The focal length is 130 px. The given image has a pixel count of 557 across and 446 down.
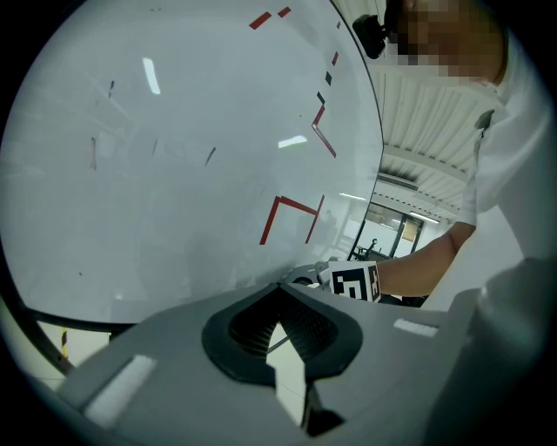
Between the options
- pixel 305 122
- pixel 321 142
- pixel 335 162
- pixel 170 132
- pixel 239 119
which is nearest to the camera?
pixel 170 132

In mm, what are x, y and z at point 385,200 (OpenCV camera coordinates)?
(3594, -713, 3696)

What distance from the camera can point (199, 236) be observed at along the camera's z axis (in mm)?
135

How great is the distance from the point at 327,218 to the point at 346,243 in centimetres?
37.1

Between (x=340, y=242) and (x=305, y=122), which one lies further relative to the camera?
(x=340, y=242)

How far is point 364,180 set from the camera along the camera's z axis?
525 mm

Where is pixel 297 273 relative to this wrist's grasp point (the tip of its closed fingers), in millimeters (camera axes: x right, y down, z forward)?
(29, 53, 151)

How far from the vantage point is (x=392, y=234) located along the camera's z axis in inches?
152.10

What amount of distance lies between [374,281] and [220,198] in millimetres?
243

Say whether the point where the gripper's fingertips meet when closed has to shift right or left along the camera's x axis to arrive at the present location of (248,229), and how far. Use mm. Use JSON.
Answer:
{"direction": "left", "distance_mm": 51}

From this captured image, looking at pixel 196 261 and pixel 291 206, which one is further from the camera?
pixel 291 206

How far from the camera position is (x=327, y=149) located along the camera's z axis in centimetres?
25.1

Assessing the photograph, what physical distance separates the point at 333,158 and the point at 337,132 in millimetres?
62

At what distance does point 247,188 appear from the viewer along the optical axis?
15.9cm

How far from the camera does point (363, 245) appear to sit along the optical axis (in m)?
4.194

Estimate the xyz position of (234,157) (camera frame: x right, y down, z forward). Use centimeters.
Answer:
(-5.0, -7.2, 13.4)

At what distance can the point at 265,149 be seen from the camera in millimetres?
157

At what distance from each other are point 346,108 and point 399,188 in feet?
12.802

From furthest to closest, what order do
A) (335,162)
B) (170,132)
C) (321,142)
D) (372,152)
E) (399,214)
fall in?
(399,214) > (372,152) > (335,162) > (321,142) > (170,132)

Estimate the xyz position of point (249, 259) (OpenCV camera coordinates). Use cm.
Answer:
(-4.8, 5.9, 20.1)

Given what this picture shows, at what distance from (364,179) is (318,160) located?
41.9cm

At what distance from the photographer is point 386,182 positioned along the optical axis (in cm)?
280.3

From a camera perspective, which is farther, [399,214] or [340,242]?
[399,214]

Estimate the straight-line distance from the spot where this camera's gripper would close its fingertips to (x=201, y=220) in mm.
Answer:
110

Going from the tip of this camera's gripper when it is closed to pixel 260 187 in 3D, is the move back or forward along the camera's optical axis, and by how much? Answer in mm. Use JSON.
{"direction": "forward", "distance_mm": 62}

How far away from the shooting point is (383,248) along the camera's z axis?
3.902m

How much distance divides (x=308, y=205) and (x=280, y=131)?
15.2 cm
